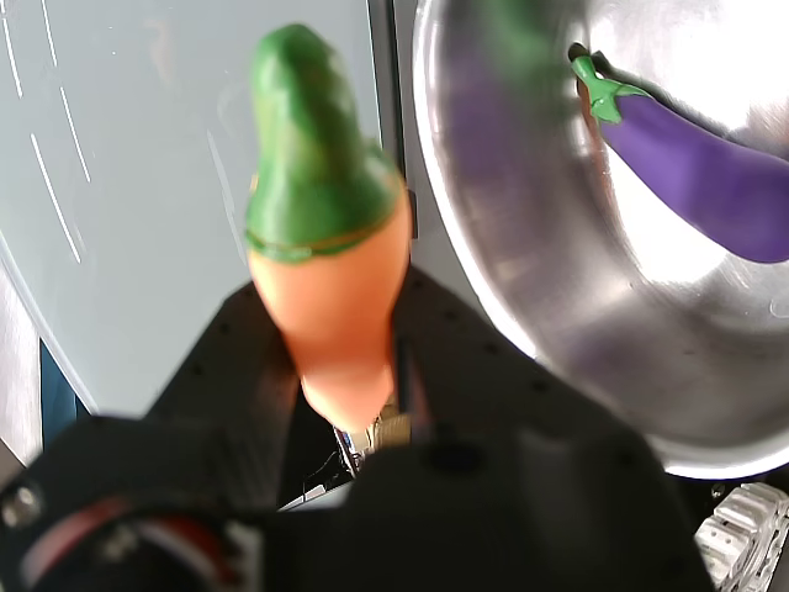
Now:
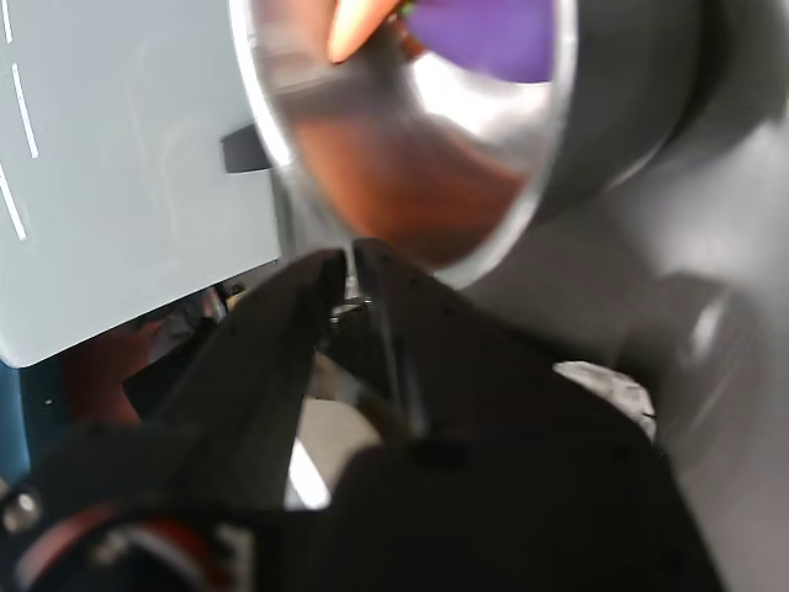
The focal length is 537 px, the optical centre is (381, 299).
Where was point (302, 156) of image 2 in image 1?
[514, 291]
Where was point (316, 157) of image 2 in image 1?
[527, 292]
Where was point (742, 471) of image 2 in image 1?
out of view
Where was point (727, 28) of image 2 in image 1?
out of view
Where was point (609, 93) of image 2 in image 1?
out of view
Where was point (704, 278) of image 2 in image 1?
out of view
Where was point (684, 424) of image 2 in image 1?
out of view
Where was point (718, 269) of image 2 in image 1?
out of view
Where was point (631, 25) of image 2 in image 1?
out of view
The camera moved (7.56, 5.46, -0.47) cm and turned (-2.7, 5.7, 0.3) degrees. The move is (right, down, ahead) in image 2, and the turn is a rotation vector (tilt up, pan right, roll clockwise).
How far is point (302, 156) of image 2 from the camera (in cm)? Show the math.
In image 1: (514, 291)
Lens distortion: small
With the camera's turn undone = (514, 291) rotated by (2.7, -5.7, -0.3) degrees = (459, 265)
Shift in x = 459 − 302 = 157 px
Pixels from centre = 459 − 381 = 78 px
Depth = (focal length × move right − pixels from centre × move ahead) / shift = (537 × 7.56 − 78 × (-0.47)) / 157 = (4059.72 − (-36.66)) / 157 = 4096.38 / 157 = 26.1 cm
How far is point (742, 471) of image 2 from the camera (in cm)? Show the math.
In image 1: out of view, so can't triangulate
Estimated depth ≈ 18.2 cm
